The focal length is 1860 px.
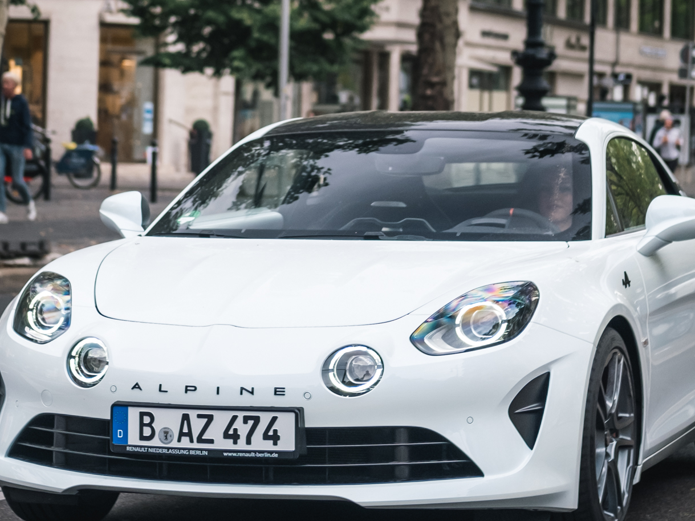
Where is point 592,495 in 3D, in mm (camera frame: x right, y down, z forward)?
(705, 675, 5335)

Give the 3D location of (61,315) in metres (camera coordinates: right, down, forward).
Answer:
(-0.83, 0.16, 5.41)

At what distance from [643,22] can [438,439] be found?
56193 millimetres

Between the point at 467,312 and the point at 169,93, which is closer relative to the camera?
the point at 467,312

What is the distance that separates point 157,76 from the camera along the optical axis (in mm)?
41731

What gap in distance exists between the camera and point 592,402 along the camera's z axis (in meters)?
5.28

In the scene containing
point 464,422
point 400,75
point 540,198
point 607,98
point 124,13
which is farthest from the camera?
point 607,98

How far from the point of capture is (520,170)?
6218mm

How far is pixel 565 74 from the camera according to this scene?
178ft

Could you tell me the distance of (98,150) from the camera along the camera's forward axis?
3279 centimetres

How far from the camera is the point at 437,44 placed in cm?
2541

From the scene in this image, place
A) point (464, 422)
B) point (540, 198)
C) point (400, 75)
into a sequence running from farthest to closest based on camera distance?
point (400, 75), point (540, 198), point (464, 422)

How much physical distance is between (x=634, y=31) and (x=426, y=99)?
34.7 m

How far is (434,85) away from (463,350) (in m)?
20.6

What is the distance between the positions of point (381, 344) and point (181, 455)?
62cm

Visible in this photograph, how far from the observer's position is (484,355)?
506cm

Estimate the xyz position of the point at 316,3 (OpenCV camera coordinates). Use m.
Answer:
(-0.58, -4.79, 34.53)

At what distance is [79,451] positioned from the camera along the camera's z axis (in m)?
5.26

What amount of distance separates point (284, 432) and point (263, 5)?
30.3 metres

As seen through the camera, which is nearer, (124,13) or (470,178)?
(470,178)

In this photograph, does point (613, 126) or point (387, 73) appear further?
point (387, 73)

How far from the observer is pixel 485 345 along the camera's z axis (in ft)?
16.7

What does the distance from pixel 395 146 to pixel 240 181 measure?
555mm
